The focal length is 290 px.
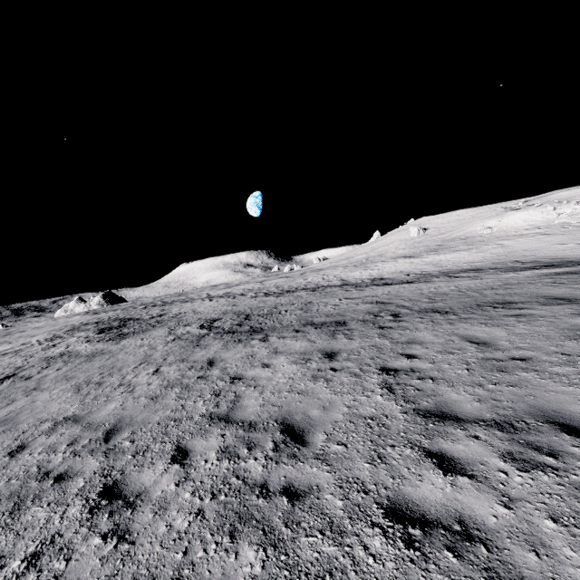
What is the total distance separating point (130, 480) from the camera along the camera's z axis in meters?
4.51

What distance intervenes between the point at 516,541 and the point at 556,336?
667 centimetres

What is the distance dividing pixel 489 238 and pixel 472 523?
45.0m

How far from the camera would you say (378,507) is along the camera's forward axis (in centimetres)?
327

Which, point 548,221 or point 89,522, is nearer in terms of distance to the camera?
point 89,522

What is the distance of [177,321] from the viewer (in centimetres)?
2362

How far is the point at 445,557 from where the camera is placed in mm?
2635

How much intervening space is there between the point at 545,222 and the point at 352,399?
45.9m

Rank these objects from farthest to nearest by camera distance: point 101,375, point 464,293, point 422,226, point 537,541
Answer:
point 422,226, point 464,293, point 101,375, point 537,541

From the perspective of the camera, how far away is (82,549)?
11.1 ft

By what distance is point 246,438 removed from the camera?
5117mm

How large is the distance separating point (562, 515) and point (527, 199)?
7134cm

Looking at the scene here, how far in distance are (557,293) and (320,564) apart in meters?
14.0

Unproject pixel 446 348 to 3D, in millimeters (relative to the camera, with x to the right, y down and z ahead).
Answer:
(4199, 1570, 7789)

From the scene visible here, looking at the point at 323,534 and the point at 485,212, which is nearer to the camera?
the point at 323,534

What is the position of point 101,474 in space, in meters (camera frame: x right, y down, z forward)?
(-3.13, 3.05, 4.80)

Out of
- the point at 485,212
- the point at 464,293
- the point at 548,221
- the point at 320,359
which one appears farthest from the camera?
the point at 485,212

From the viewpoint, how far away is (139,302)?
255 feet

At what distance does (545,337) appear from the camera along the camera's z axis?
7.39 metres

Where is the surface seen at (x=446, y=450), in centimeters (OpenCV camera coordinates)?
(215, 221, 398)

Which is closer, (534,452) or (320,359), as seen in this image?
(534,452)

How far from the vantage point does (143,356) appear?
1294 centimetres

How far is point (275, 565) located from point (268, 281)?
5751 centimetres
